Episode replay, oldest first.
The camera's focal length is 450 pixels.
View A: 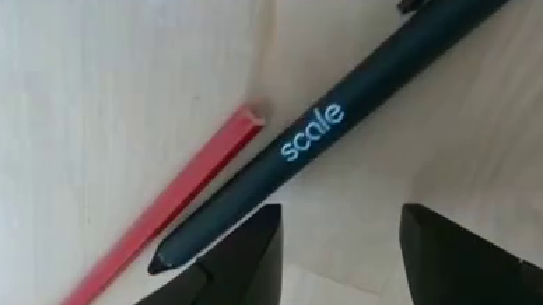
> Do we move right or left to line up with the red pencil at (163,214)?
left
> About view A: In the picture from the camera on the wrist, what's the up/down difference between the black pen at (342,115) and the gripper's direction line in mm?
up by 27 millimetres
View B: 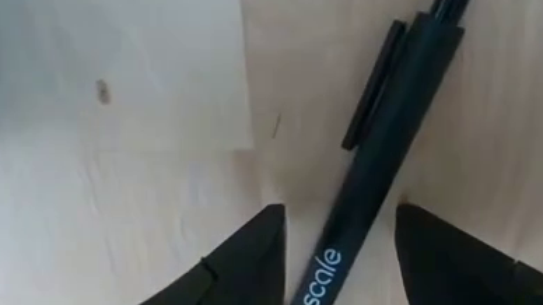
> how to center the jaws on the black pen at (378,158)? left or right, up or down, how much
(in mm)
right by 6 millimetres; up by 19 millimetres
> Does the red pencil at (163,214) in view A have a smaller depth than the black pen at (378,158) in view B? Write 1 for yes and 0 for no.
0
